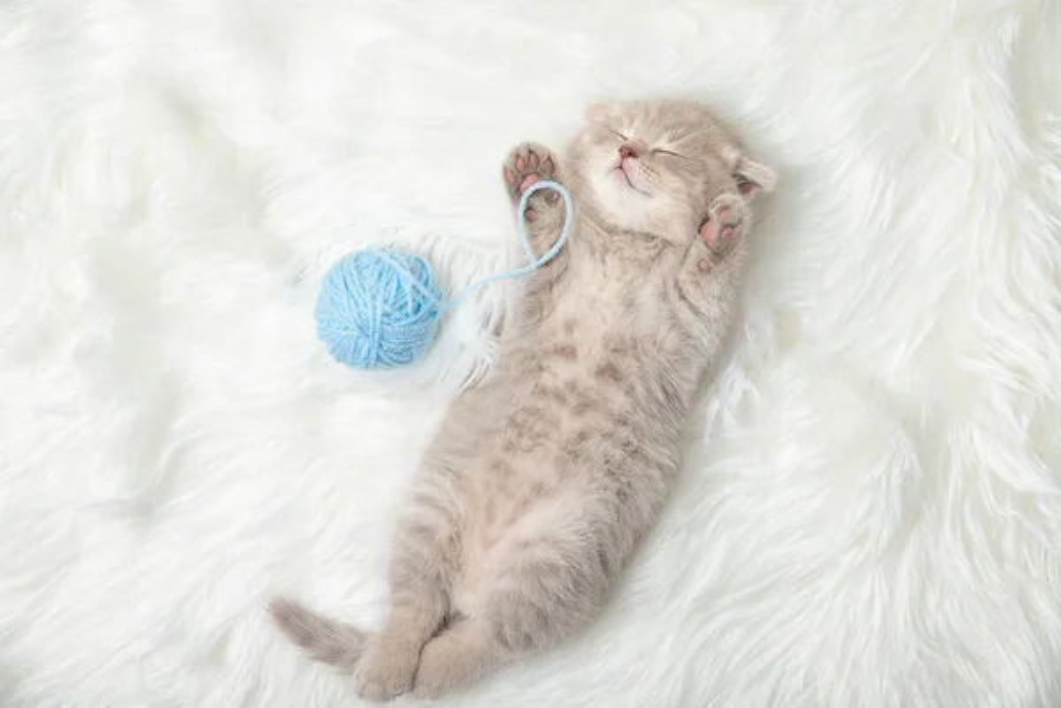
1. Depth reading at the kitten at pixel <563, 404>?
594 millimetres
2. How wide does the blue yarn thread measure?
46 millimetres
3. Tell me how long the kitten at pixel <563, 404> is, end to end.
270 millimetres
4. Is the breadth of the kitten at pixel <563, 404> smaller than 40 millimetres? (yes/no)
no
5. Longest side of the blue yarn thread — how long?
120 millimetres
